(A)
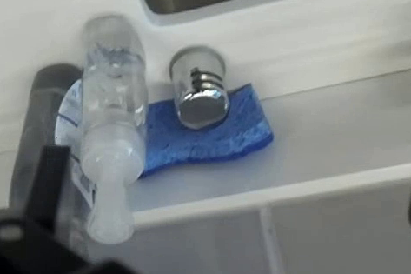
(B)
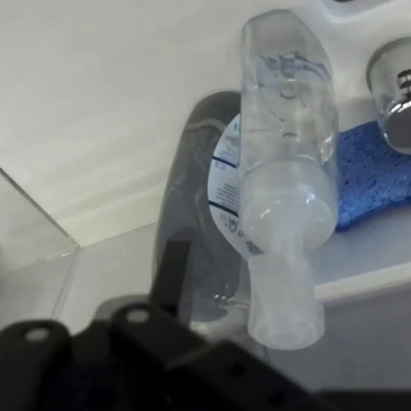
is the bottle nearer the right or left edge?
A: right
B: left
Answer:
A: right
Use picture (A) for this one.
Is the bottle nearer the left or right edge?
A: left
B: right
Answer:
A: left
